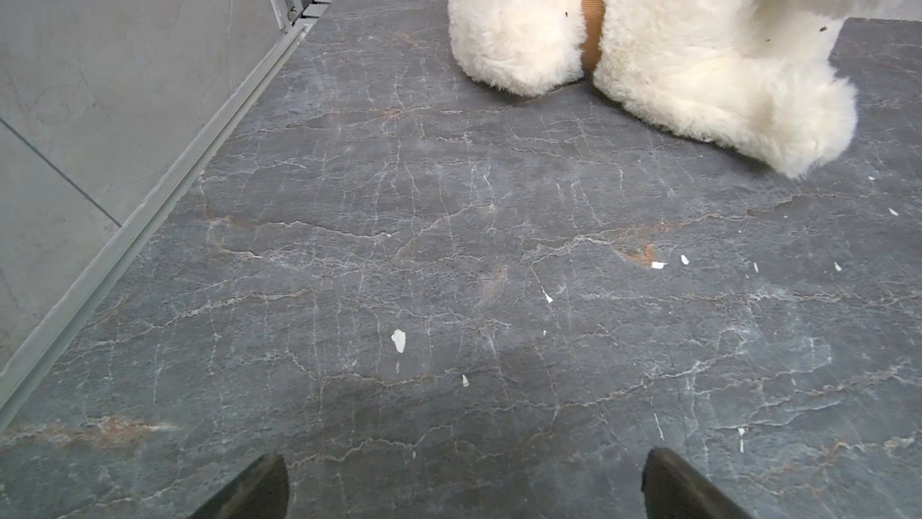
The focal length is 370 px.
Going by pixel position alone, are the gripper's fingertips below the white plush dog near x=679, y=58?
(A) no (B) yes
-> B
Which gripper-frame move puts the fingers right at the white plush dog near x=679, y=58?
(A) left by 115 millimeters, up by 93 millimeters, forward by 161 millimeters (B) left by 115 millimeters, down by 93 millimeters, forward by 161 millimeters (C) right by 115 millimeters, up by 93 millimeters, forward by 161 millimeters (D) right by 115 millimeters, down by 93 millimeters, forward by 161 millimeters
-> C
